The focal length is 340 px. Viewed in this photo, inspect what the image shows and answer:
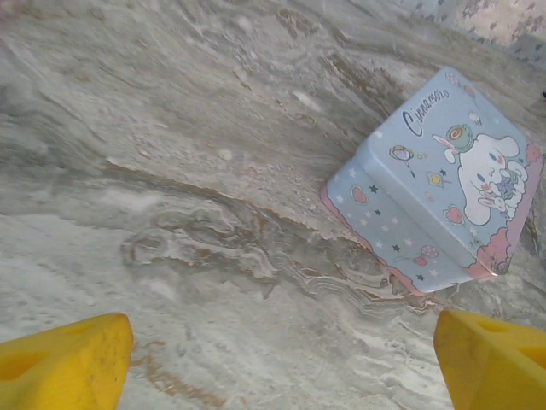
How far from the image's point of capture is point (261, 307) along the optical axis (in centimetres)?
22.7

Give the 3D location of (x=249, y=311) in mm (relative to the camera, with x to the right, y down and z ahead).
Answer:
(-18, 70, 222)

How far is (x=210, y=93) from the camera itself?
0.958ft

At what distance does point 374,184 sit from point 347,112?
5.53 inches

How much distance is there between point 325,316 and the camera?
0.24 meters

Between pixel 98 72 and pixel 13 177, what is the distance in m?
0.11

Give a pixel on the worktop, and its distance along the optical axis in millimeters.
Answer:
(213,171), 259 millimeters

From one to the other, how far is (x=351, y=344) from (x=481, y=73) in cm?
48.0

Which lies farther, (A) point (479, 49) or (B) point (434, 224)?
(A) point (479, 49)

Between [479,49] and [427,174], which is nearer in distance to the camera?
[427,174]

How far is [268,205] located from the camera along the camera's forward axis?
26.4 centimetres

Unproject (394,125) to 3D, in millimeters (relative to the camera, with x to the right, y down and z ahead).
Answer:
(85, -58, 243)

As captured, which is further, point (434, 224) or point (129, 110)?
point (129, 110)

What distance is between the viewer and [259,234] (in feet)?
0.82

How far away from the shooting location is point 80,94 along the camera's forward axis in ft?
0.81

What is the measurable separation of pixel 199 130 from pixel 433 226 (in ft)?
0.62

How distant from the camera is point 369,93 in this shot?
0.38 metres

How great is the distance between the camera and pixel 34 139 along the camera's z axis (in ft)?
0.72
